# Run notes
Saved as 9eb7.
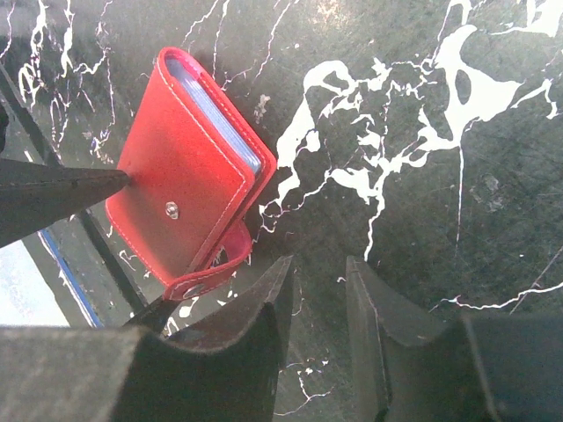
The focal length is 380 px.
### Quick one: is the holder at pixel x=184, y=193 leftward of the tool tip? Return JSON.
{"value": true}

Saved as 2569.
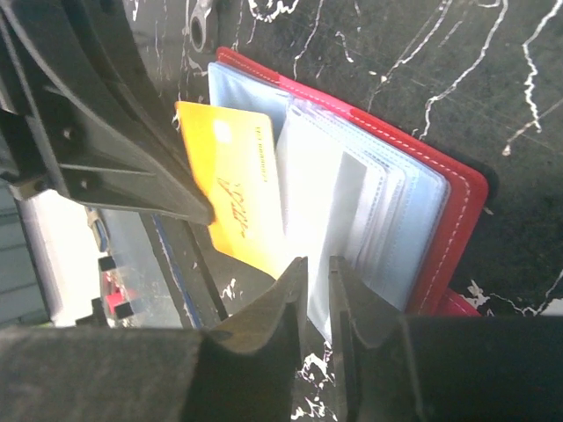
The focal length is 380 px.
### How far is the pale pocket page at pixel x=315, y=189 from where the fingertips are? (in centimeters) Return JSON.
{"value_cm": 3}

